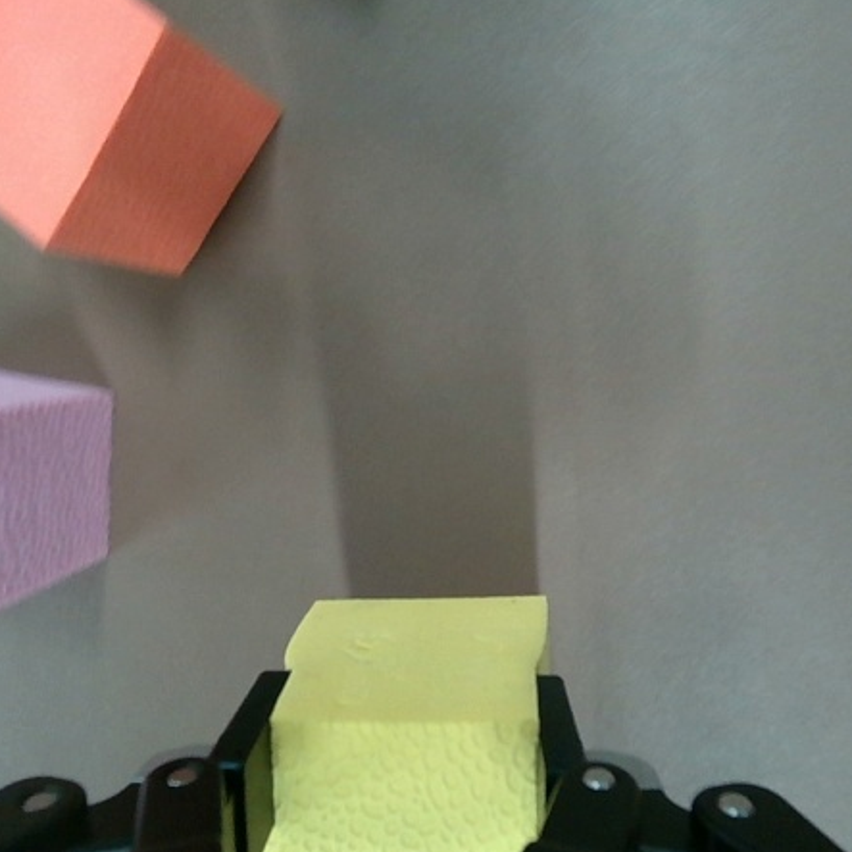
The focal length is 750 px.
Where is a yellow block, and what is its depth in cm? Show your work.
Pixel: (404, 724)
Opposite edges: (273, 750), (538, 757)
Span in the image = √((538 − 273)² + (757 − 750)²) = 265 px
True span ≈ 4.7 cm
Depth = focal length × true span ÷ span in the image = 750 × 4.7 ÷ 265 = 13.3 cm
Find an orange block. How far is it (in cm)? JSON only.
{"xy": [68, 104], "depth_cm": 17.3}
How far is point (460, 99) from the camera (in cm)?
21.2
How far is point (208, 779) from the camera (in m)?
0.115
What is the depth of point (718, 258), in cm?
20.5
